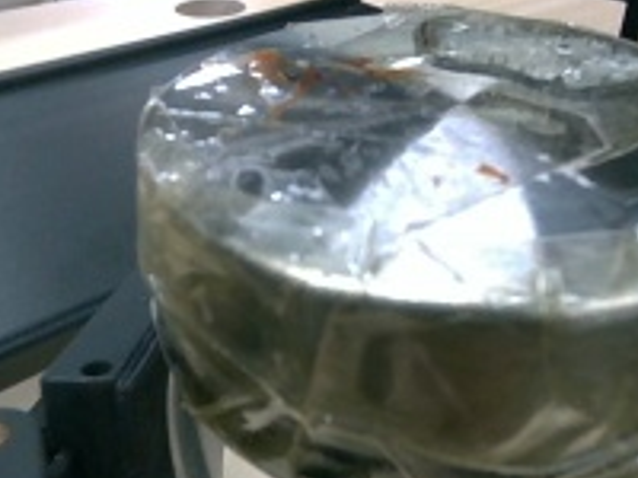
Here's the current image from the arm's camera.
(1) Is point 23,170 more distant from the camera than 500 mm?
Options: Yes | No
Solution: No
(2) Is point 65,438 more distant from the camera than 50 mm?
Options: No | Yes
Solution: Yes
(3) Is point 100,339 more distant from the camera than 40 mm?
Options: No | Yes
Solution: Yes
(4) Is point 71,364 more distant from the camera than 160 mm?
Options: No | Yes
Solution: No
